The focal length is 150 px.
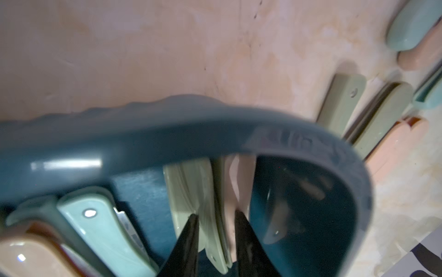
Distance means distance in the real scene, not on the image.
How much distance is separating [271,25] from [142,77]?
0.070m

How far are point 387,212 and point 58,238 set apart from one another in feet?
1.122

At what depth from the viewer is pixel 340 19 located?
88 millimetres

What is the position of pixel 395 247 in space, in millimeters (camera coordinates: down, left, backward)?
(192, -330, -286)

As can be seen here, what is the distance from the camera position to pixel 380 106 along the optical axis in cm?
11.8

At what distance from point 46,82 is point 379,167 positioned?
250 millimetres

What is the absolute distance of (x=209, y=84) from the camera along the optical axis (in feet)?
0.279

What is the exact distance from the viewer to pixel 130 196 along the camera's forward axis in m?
0.096

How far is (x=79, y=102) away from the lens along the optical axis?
0.074 meters

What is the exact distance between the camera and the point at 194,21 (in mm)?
72

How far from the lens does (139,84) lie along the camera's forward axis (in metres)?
0.077

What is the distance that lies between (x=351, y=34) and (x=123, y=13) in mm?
124

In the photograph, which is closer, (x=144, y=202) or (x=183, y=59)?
(x=183, y=59)

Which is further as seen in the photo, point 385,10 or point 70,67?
point 385,10

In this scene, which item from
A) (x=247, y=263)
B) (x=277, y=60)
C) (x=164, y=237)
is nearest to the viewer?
(x=247, y=263)

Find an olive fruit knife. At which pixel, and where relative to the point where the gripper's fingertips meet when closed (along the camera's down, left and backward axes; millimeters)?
(209,191), offset (-21, 5, 6)

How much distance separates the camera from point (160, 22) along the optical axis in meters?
0.069

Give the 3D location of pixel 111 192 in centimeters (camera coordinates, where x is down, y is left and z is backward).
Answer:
(3.1, 6.2, -9.1)
